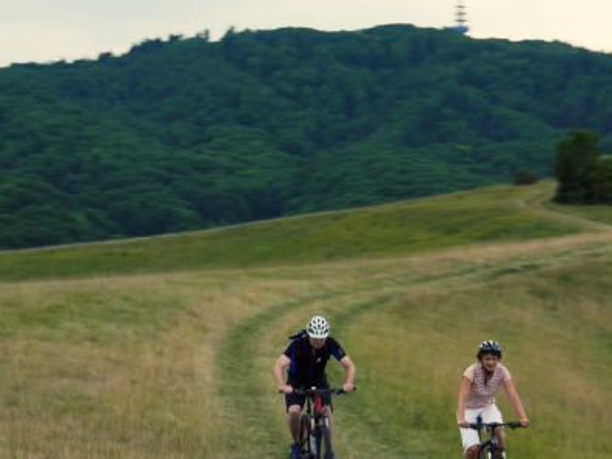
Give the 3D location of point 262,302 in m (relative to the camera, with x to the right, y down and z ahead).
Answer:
(-1.90, 3.22, 40.41)

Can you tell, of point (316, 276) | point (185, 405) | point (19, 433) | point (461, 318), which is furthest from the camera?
point (316, 276)

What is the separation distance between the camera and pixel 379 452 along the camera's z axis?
18.1 m

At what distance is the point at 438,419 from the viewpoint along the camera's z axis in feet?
72.6

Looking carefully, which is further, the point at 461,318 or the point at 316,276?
the point at 316,276

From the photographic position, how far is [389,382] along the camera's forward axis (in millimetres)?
26235

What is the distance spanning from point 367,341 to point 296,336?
1920 cm

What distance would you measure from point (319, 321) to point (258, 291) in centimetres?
2939

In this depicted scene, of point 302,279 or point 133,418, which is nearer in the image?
point 133,418

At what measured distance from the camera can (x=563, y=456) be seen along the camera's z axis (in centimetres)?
2008

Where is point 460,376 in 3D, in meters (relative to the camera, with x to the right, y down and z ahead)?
(4.89, 4.70, 29.61)

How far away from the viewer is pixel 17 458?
1411 cm

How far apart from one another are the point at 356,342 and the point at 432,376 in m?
4.35

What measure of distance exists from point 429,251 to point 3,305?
1711 inches

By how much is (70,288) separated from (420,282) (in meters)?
20.0

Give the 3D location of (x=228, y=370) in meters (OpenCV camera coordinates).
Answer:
(-2.16, 3.96, 25.74)

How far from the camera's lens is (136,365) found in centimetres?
2467

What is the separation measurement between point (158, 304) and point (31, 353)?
36.2ft

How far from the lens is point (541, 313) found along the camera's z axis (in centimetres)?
4594

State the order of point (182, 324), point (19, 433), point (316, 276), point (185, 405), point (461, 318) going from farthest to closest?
point (316, 276), point (461, 318), point (182, 324), point (185, 405), point (19, 433)

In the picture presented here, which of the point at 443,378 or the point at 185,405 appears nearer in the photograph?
the point at 185,405

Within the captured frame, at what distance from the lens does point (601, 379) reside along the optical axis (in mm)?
36679

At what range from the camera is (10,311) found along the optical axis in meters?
32.1
